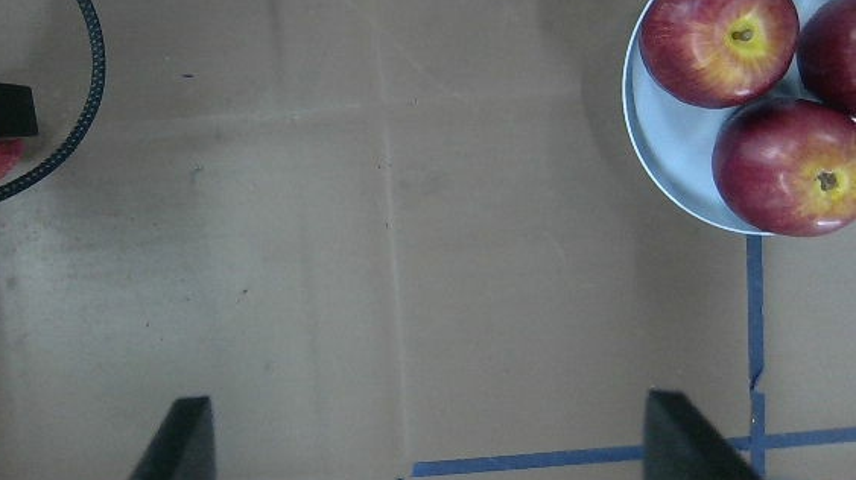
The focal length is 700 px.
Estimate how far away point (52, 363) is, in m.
0.45
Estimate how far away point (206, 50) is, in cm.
43.4
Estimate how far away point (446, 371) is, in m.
0.45
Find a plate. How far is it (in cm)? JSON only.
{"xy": [671, 132], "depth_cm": 42.7}
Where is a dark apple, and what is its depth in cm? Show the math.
Pixel: (827, 41)
Opposite edges: (826, 3), (826, 102)
Apparent size = 102 - 3 = 99 px
Physical size ≈ 5.6 cm
Distance = focal length * physical size / apparent size = 700 * 5.6 / 99 = 39.6 cm
